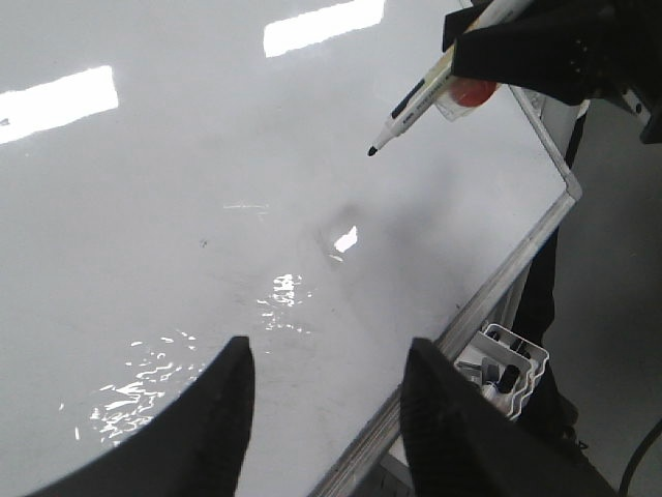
How far away does the spot at (611, 41) sit from the point where this was shot, in cm?
=> Around 24.9 centimeters.
How far is the spot at (505, 273) from me, looking through this camera, in cm?
=> About 45.3 centimeters from the camera.
Camera-to-spot at (476, 193) range, in cm?
=> 47.1 centimeters or so.
What's the distance from my viewpoint to the spot at (448, 243), in cm?
=> Approximately 42.4 centimeters.
31 centimeters: is the spot at (654, 436) farther than that from the camera?
=> yes
